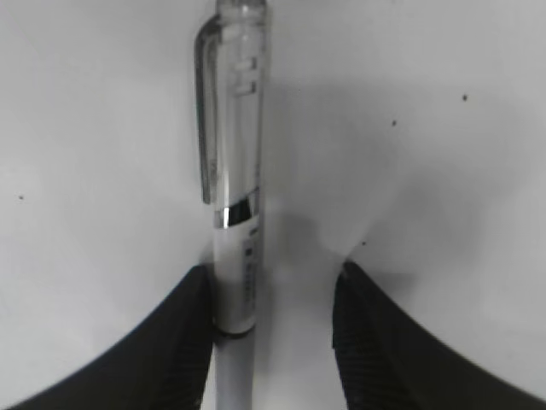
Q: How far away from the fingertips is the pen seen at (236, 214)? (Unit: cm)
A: 2.8 centimeters.
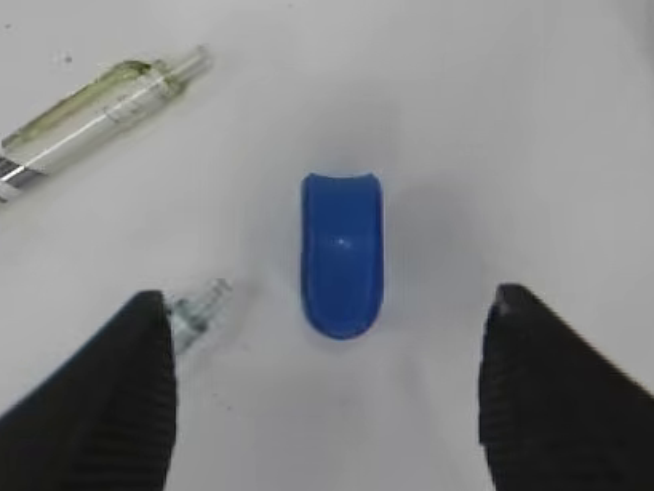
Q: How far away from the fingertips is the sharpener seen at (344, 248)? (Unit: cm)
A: 6.1 centimeters.
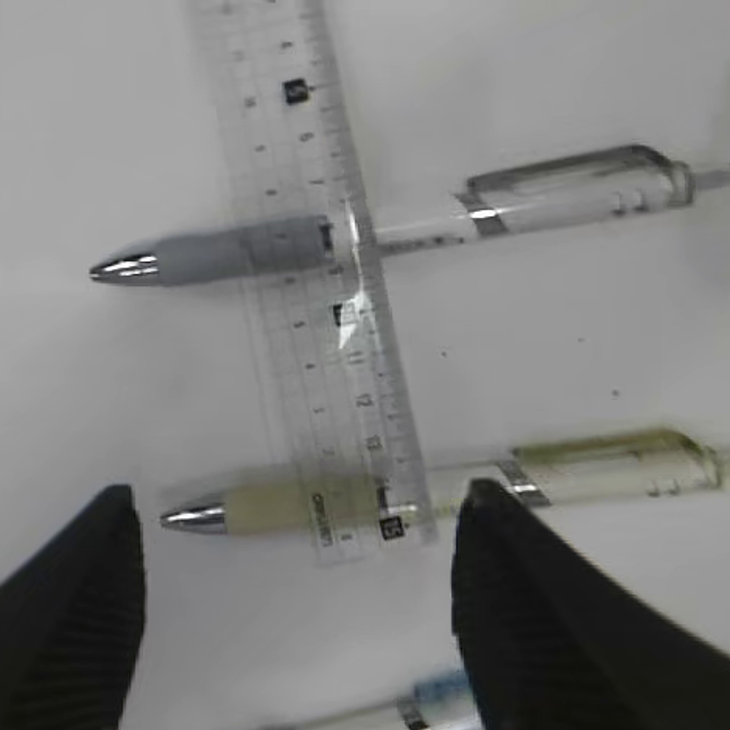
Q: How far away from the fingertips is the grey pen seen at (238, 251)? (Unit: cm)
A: 7.3 centimeters.
